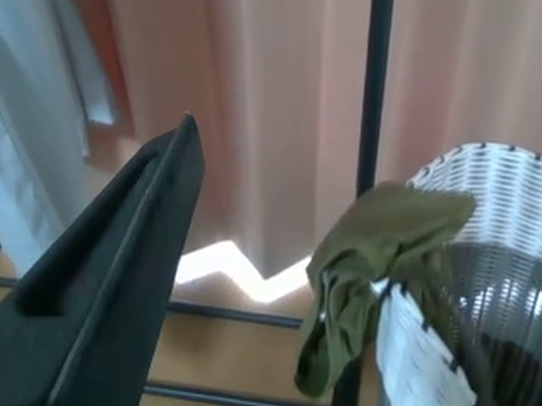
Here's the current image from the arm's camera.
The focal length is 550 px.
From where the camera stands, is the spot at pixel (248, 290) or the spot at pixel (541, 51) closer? The spot at pixel (541, 51).
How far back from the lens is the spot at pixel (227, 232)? 1097 mm.
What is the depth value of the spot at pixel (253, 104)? 882 mm.
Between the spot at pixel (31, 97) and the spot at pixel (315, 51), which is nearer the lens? The spot at pixel (31, 97).
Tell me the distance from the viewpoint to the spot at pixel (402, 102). 850 mm.
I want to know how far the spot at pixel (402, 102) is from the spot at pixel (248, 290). 443 mm.
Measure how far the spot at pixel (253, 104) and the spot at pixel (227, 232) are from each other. 307 mm.
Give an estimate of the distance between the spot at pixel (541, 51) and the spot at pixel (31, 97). 675 mm.
